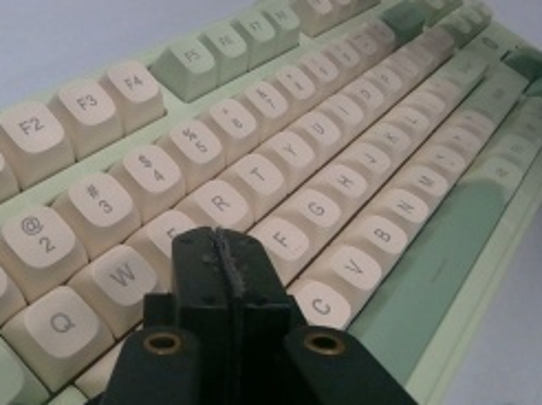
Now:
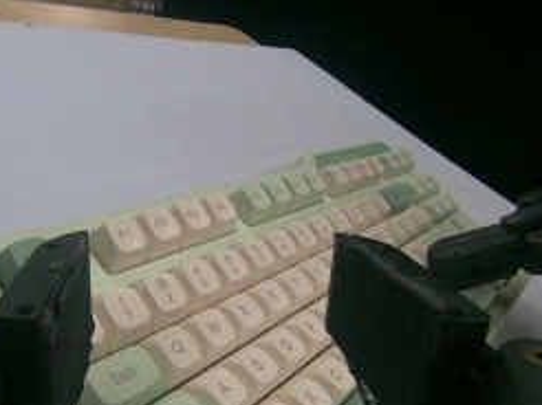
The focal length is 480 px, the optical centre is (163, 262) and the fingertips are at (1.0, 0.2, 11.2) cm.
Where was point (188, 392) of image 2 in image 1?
[80, 391]
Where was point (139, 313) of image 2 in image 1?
out of view
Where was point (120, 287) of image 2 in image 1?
out of view
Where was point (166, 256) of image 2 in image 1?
[53, 174]
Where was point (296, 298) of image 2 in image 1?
[259, 198]
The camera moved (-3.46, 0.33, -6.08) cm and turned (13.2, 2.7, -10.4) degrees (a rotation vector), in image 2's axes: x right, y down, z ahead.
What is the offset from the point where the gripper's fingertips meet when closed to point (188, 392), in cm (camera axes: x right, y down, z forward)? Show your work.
Same point in image 1: (80, 391)
Lens distortion: small
With the camera's turn undone = (80, 391) rotated by (-13.2, -2.7, 10.4) degrees = (13, 499)
Parallax in x = 13 − 188 = -175 px
Pixels from centre = 13 − 163 = -150 px
Depth = (focal length × move right − pixels from centre × move ahead) ÷ parallax = (480 × (-3.46) − (-150) × (-6.08)) ÷ (-175) = (-1660.8 − 912) ÷ (-175) = -2572.8 ÷ (-175) = 14.7 cm
Right of the camera = (x − centre x) × depth ÷ focal length = (188 − 163) × 14.7 ÷ 480 = 0.8 cm
Down from the camera = (y − centre y) × depth ÷ focal length = (392 − 262) × 14.7 ÷ 480 = 4.0 cm
Offset = (right, down, depth) − fingertips = (0.8, 4.0, 14.7) − (1.0, 0.2, 11.2) = (-0.2, 3.8, 3.5) cm
Is that point where the fingertips would close? no
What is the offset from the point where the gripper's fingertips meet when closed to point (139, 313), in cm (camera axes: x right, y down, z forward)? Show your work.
Same point in image 1: out of view, so can't triangulate
Depth by eye ≈ 15.5 cm
Right of the camera = (x − centre x) × depth ÷ focal length = (139 − 163) × 15.5 ÷ 480 = -0.8 cm
Down from the camera = (y − centre y) × depth ÷ focal length = (313 − 262) × 15.5 ÷ 480 = 1.6 cm
Offset = (right, down, depth) − fingertips = (-0.8, 1.6, 15.5) − (1.0, 0.2, 11.2) = (-1.8, 1.4, 4.3) cm
Is that point where the fingertips would close? no
